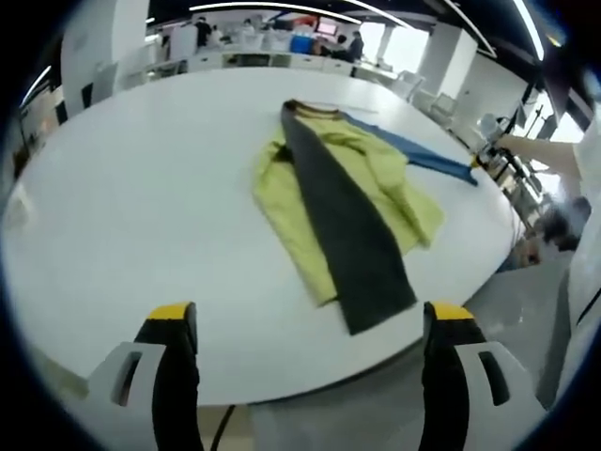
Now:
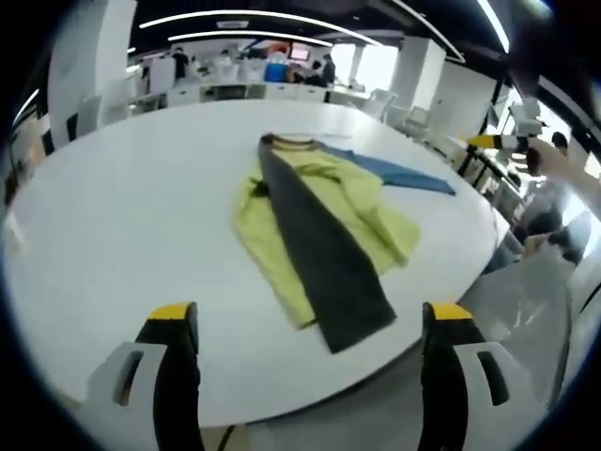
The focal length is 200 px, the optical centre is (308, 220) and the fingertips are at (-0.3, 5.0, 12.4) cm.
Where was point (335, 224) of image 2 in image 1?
[360, 196]
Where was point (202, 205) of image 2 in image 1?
[219, 167]
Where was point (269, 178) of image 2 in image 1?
[293, 144]
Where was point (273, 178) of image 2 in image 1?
[297, 144]
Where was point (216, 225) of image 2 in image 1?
[234, 189]
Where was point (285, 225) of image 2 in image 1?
[309, 193]
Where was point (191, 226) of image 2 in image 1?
[206, 189]
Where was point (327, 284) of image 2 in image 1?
[350, 259]
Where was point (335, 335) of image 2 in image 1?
[356, 315]
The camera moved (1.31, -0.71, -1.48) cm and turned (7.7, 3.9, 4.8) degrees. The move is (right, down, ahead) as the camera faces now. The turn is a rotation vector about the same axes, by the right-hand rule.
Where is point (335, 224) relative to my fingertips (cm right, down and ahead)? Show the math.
In image 1: (360, 196)
Lens distortion: too large to triangulate
Estimated depth ≈ 28.4 cm
Right of the camera = (x - centre x) * depth / focal length = (335 - 308) * 28.4 / 200 = 3.8 cm
Down from the camera = (y - centre y) * depth / focal length = (224 - 220) * 28.4 / 200 = 0.6 cm
Offset = (right, down, depth) - fingertips = (3.8, 0.6, 28.4) - (-0.3, 5.0, 12.4) = (4.1, -4.4, 16.0) cm
Between the fingers? no
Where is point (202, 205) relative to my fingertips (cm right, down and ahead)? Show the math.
In image 1: (219, 167)
Lens distortion: small
Without the rotation = (219, 167) rotated by (-7.7, -3.9, -4.8) degrees = (201, 202)
Parallax in y = 202 - 205 = -3 px, too small to triangulate
Estimated depth ≈ 27.7 cm
Right of the camera ≈ -16.4 cm
Down from the camera ≈ -2.3 cm
Offset = (right, down, depth) - fingertips = (-16.4, -2.3, 27.7) - (-0.3, 5.0, 12.4) = (-16.1, -7.3, 15.3) cm
Between the fingers? no
